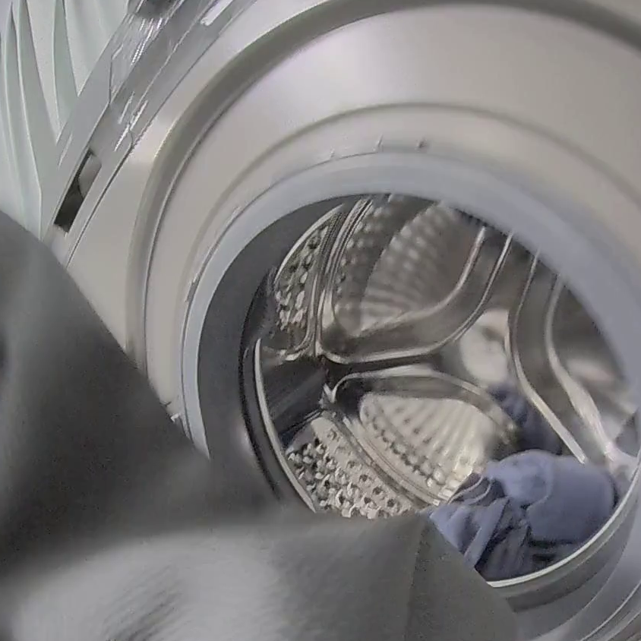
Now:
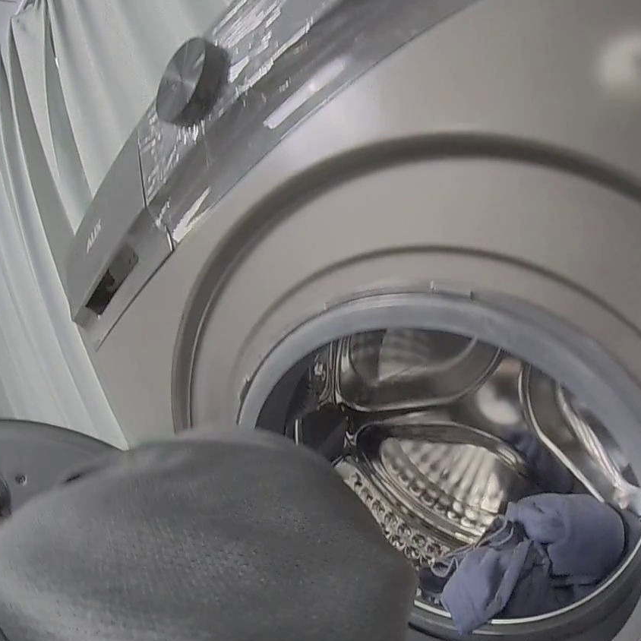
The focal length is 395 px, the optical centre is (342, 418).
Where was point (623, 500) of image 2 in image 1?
[612, 466]
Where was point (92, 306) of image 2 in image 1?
[60, 222]
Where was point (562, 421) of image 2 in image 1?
[552, 378]
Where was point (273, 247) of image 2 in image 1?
[227, 128]
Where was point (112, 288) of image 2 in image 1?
[78, 200]
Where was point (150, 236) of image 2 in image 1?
[112, 136]
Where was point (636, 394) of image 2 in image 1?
[626, 258]
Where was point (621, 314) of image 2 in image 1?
[604, 163]
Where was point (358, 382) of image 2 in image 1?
[339, 331]
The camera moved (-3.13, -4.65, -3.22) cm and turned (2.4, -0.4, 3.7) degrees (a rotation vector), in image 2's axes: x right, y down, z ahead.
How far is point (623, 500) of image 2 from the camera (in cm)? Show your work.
Match in image 1: (612, 466)
Lens distortion: too large to triangulate
Estimated depth ≈ 42.1 cm
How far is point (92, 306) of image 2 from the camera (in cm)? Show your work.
Match in image 1: (60, 222)
Lens distortion: too large to triangulate
Estimated depth ≈ 34.7 cm
